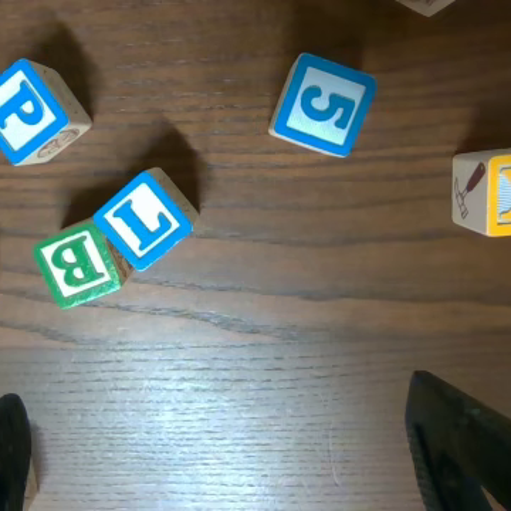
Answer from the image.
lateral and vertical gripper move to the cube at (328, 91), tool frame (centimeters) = 4.5 right; 5.5 up
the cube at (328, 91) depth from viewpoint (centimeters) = 16.6
